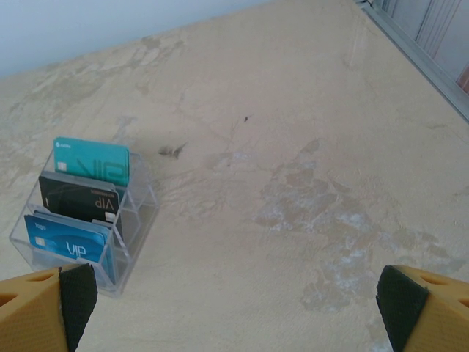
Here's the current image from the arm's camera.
Suppose the arm on whichever side of the frame is closer handles the card holder @ [129, 229]. Is that the right-side arm? -> no
Would it be wrong to say the gripper is to the left of the teal credit card @ [97, 160] in the wrist camera image? -> yes
Measured horizontally, which side edge of the photo is a shorter distance from the teal credit card @ [97, 160]: left or right? -> left
If you crop this photo from the bottom edge upward, is the blue card @ [74, 238] the last of the two to be cut away, compared with the teal credit card @ [97, 160]? -> no
Which of the gripper's sides, left or right, faces away from the blue card @ [74, 238] from the wrist camera's view? -> right
